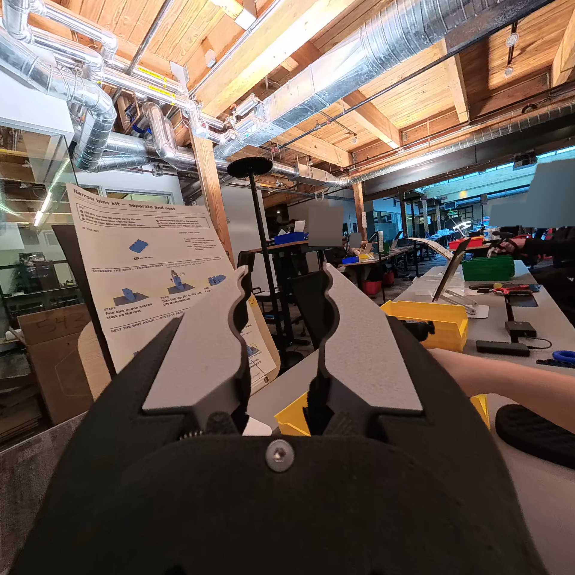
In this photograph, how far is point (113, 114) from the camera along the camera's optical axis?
87.52 inches

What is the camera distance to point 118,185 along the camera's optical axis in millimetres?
3442

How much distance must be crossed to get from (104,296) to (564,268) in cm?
257.6

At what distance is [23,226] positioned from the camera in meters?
4.547

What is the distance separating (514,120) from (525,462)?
626.9 centimetres

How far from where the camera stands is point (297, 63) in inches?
101.82

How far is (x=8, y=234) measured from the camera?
452.4cm

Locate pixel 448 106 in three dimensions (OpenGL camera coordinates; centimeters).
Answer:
(319.6, 359.4, -479.0)

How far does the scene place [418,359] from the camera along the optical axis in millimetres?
75

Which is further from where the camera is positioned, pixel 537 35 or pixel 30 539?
pixel 537 35

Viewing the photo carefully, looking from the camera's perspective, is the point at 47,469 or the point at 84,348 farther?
the point at 47,469

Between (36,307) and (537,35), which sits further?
(36,307)

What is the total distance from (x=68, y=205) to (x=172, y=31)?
2.863 metres

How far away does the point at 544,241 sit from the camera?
1673 millimetres

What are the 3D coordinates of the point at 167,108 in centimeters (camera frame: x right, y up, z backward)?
(-156.4, 232.3, -313.7)

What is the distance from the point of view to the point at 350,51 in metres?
2.062

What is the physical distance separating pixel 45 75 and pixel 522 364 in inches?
128.86
